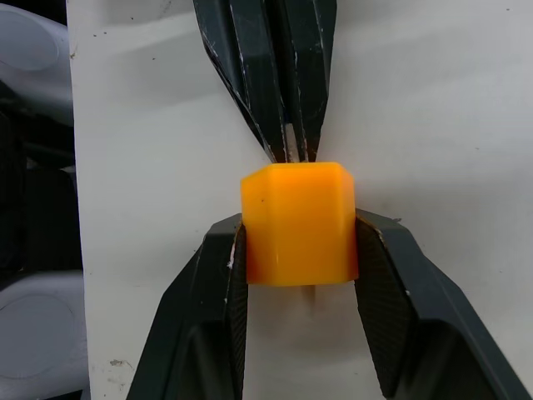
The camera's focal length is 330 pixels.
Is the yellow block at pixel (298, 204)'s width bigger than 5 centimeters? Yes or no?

no

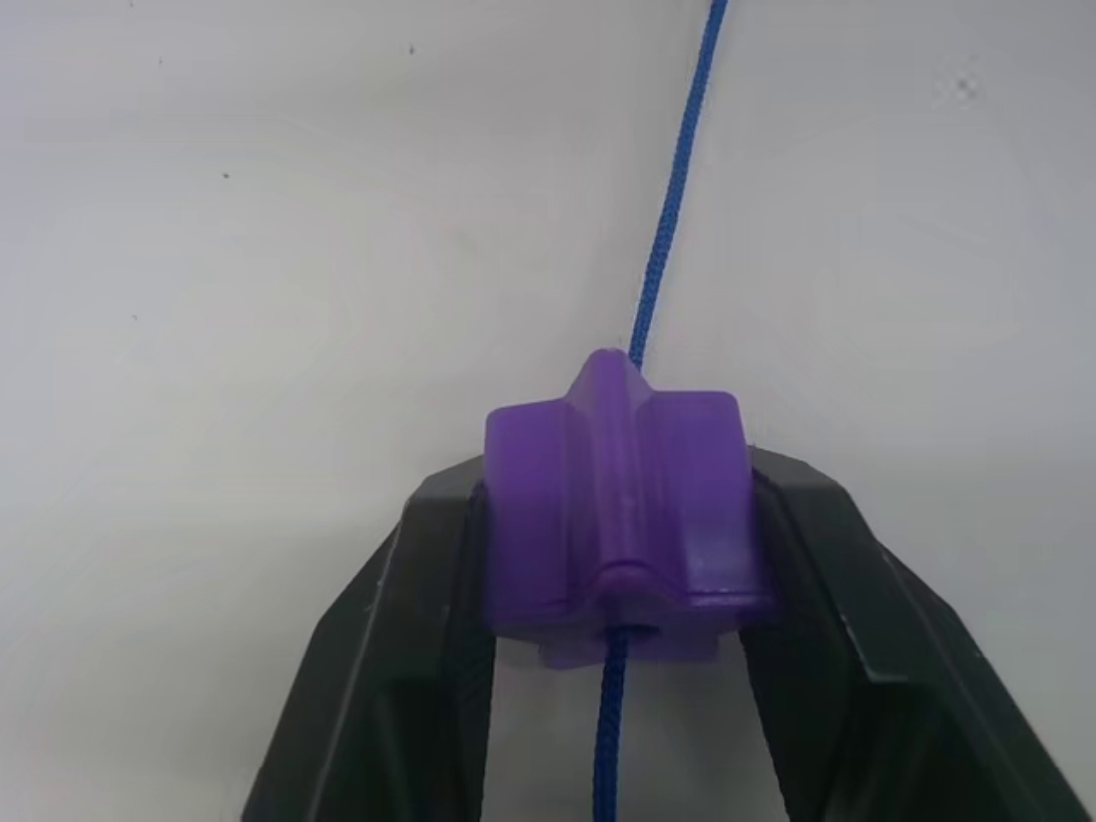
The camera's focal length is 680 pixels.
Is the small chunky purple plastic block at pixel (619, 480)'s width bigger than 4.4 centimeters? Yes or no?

no

